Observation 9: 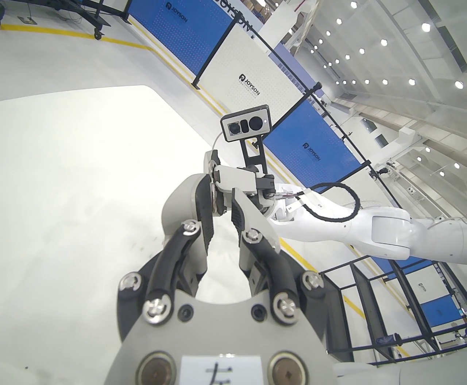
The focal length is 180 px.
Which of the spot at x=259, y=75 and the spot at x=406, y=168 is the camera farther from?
The spot at x=406, y=168
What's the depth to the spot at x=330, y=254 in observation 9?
2.71 m
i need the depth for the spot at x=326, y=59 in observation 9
5.35 m
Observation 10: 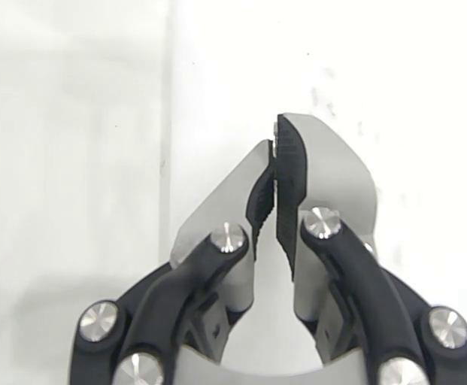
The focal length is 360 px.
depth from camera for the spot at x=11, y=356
0.18 m
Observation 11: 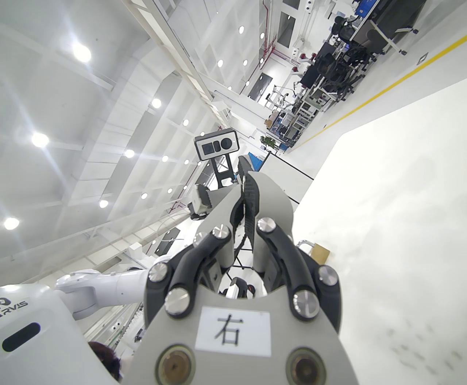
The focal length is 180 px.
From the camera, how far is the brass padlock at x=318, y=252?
0.34 m
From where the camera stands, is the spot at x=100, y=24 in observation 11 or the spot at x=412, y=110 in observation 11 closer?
The spot at x=412, y=110 in observation 11
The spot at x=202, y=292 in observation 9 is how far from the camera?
0.30 m
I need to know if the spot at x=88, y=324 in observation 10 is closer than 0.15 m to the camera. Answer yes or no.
Yes
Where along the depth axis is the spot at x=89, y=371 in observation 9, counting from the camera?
0.16 m
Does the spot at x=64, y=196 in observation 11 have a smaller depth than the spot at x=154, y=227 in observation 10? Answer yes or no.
No
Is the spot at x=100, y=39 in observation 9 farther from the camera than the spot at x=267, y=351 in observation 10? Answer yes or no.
Yes
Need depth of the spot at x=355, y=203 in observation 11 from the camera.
0.34 m
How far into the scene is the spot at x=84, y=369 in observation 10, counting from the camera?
0.07 m
